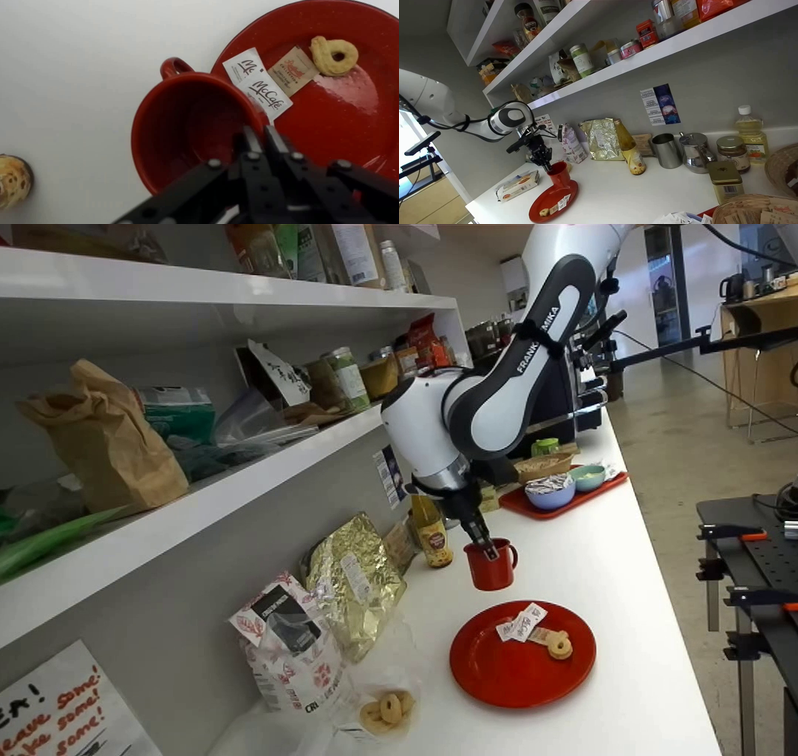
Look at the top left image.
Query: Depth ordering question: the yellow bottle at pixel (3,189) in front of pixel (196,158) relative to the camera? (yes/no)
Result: No
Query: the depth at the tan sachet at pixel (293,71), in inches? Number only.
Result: 12
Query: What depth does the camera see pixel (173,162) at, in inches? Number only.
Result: 9
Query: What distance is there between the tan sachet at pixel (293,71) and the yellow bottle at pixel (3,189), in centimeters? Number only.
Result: 40
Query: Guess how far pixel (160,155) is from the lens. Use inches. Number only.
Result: 9
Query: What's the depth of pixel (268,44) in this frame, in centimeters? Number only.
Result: 31
